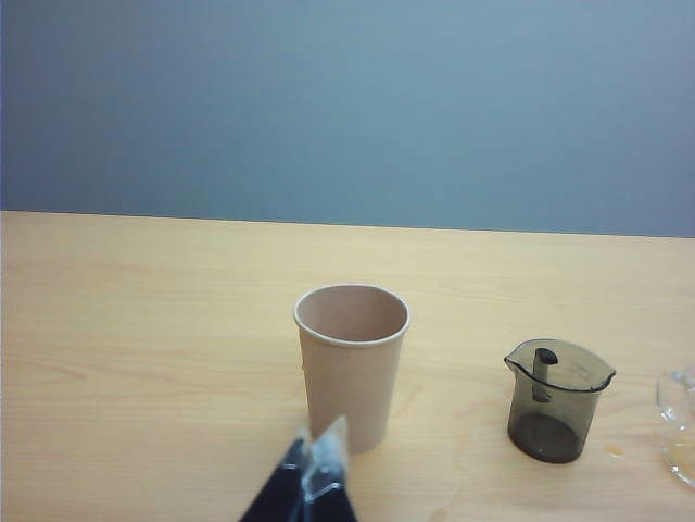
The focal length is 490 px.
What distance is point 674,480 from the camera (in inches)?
12.31

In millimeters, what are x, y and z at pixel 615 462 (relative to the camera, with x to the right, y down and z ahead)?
(169, 131, 324)

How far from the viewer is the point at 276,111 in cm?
66.7

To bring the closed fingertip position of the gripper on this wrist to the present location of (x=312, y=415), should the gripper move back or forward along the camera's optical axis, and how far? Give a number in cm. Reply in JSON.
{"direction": "forward", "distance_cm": 22.9}

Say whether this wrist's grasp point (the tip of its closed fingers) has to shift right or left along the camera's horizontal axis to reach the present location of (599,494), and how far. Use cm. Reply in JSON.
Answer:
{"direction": "right", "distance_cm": 15.7}

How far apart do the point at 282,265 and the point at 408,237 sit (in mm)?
194

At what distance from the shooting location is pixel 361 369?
28.6 cm

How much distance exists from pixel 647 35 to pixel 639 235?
27.3 cm

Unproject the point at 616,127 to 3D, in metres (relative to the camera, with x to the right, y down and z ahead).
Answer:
(0.347, -0.180, 0.664)

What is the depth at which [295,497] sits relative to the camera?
0.276ft

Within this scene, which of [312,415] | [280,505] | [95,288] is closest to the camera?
[280,505]

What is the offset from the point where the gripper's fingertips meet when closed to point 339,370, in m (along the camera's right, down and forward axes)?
(-0.001, 0.025, 0.191)

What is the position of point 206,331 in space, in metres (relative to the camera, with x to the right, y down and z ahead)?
(-0.137, 0.063, 0.452)

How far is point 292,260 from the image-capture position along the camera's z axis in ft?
1.982

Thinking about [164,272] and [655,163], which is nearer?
[164,272]

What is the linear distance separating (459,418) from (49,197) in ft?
2.229

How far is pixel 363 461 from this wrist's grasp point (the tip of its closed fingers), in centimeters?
24.2

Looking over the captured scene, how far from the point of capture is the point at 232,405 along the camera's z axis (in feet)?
1.190

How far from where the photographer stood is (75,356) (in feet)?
1.351

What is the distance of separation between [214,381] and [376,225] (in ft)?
1.350

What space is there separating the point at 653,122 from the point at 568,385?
497 millimetres

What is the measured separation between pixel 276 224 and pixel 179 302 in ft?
0.807

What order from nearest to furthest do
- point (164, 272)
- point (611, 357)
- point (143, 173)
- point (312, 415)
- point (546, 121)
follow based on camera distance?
point (312, 415)
point (611, 357)
point (164, 272)
point (546, 121)
point (143, 173)

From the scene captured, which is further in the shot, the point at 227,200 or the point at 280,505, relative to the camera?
the point at 227,200

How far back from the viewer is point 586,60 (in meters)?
0.629

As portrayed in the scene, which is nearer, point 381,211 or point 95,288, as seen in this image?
point 95,288

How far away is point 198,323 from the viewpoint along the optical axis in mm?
464
